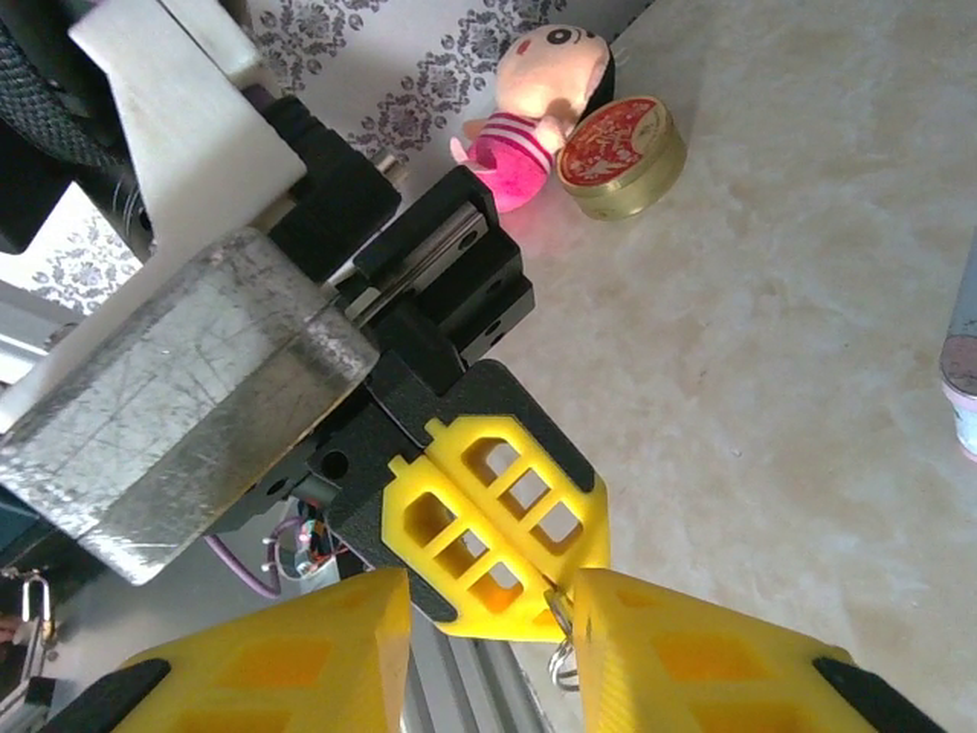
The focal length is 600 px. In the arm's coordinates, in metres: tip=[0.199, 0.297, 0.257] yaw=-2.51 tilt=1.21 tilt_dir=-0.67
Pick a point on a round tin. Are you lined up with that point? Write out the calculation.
Round tin: pixel (619, 153)
Going straight down, the gripper lands: below the picture
Error right in the picture ≈ -0.010 m
Error up in the picture ≈ 0.389 m
Picture right, in the arm's axes = (cos(yaw), sin(yaw)) = (cos(-2.51), sin(-2.51)) = (-0.807, -0.590)
Picture up, in the arm's axes = (-sin(yaw), cos(yaw)) = (0.590, -0.807)
Move = error right * picture right + error up * picture up = -0.010 * (-0.807, -0.590) + 0.389 * (0.590, -0.807) = (0.238, -0.308) m
New position = tip + move = (0.199, 0.297) + (0.238, -0.308) = (0.437, -0.011) m
Distance to move = sqrt(0.238^2 + (-0.308)^2) = 0.389 m
Lined up (within 0.02 m)? 0.389 >= 0.02, so no
